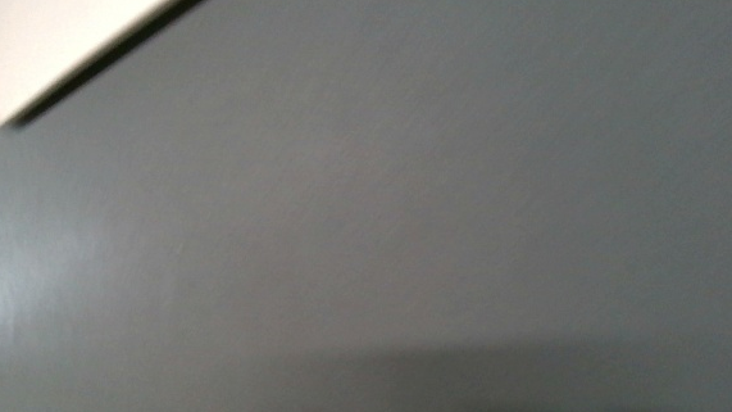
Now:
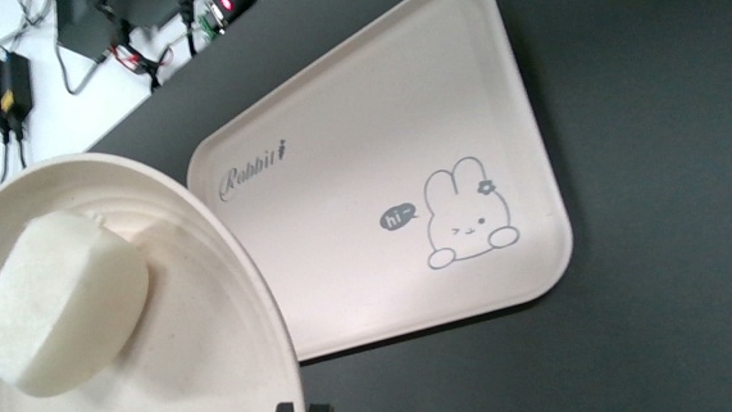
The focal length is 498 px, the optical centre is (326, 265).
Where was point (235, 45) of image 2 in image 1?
out of view
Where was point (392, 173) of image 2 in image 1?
out of view
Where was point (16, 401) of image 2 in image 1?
out of view
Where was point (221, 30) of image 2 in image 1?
out of view
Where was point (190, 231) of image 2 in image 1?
out of view
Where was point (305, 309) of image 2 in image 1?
[49, 38]
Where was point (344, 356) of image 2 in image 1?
[83, 81]
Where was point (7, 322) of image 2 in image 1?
out of view
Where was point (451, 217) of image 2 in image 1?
out of view
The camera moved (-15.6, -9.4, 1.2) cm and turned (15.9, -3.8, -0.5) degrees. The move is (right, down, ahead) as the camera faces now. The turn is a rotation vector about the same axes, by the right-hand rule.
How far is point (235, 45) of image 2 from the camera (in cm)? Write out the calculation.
Same point in image 1: out of view, so can't triangulate
Depth ≈ 47.7 cm
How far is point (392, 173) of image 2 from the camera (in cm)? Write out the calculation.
Same point in image 1: out of view, so can't triangulate
Depth ≈ 34.8 cm
